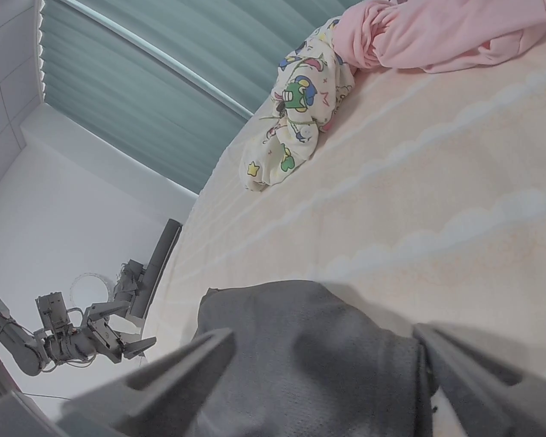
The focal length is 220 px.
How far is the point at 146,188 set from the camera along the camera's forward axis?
2.685m

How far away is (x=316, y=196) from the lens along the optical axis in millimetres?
220

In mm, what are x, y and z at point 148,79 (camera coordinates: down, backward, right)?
(-1178, -1665, -1129)

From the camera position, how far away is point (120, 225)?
247.1 cm

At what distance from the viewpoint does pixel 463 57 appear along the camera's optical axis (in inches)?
4.21

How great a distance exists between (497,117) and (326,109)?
7.60 inches

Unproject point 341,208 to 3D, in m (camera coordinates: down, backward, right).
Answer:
(-0.008, -0.176, 0.056)

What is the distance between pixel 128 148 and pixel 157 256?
1.342 metres

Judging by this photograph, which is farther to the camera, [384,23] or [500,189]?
[384,23]

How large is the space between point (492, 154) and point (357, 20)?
0.223m

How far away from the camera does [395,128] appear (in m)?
0.161

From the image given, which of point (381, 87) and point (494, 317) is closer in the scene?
point (494, 317)

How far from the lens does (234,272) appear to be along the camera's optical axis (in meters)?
0.319

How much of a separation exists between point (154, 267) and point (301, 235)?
104.29 inches

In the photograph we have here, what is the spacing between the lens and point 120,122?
7.072 ft

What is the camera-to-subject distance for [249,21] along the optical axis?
115.5cm

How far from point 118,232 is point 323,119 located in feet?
9.577

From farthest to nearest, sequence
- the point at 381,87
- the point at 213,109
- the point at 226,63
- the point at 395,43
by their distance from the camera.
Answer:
the point at 213,109 → the point at 226,63 → the point at 381,87 → the point at 395,43

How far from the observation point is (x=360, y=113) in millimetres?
225

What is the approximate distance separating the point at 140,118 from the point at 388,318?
266.5 cm

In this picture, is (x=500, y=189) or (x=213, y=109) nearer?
(x=500, y=189)

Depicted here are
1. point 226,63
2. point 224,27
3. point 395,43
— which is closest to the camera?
point 395,43

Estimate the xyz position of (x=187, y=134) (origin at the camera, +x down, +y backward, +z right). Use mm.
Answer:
(-823, -2133, -874)
